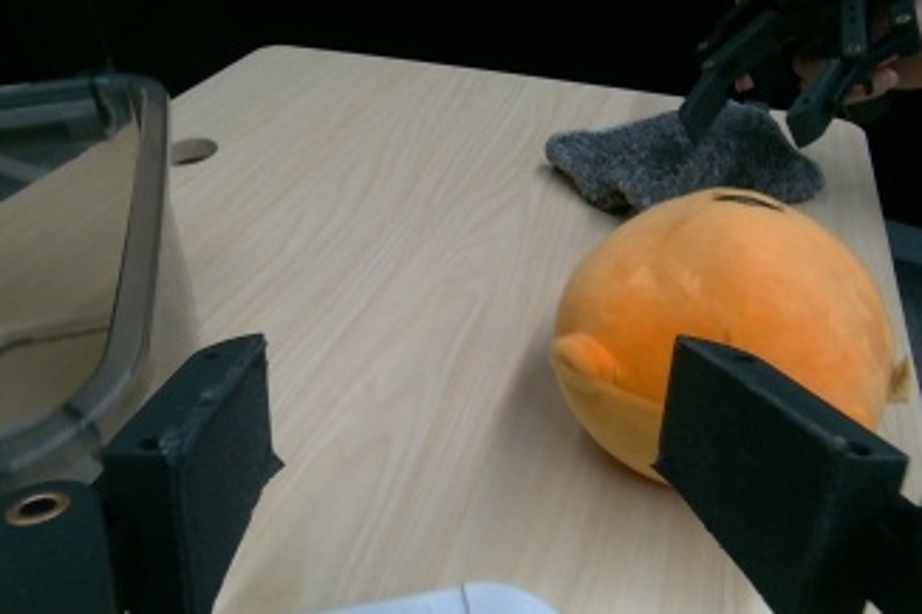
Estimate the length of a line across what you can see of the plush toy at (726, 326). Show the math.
True size ≈ 12.8 cm
Edges: (554, 372), (874, 287)
Apparent size = sqrt((874 - 554)^2 + (372 - 287)^2) = 331 px
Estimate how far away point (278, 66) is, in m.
0.645
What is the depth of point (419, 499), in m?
0.269
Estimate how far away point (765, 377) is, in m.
0.085
